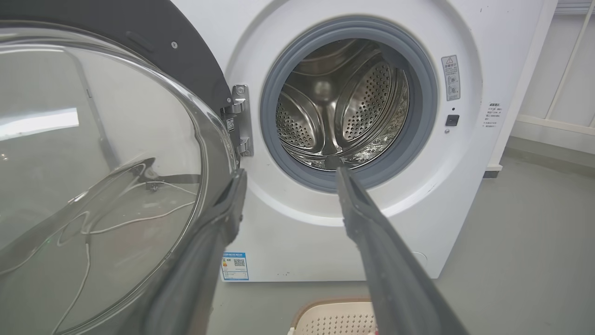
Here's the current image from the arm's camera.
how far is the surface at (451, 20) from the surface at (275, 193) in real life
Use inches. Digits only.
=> 18.1
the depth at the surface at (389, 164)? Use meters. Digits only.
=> 0.499
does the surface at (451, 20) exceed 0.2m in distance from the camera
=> yes
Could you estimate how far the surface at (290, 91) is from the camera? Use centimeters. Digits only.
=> 78.3
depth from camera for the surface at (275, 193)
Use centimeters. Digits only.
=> 52.3
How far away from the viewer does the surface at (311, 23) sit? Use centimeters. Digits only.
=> 37.9
